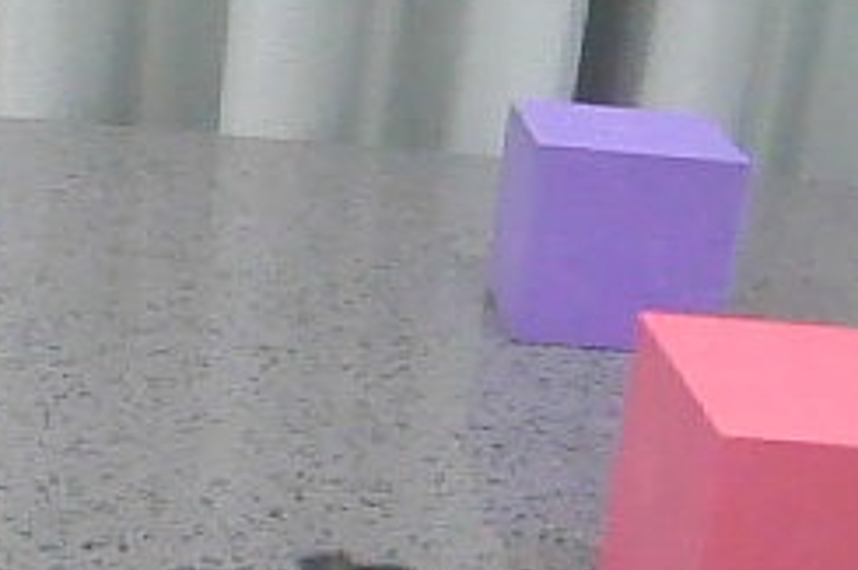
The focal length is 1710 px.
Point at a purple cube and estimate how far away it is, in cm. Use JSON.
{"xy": [618, 197], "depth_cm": 48.3}
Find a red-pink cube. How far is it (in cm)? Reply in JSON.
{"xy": [835, 508], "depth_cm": 29.0}
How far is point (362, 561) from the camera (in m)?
0.360
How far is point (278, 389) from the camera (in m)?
0.446
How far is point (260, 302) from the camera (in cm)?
51.0
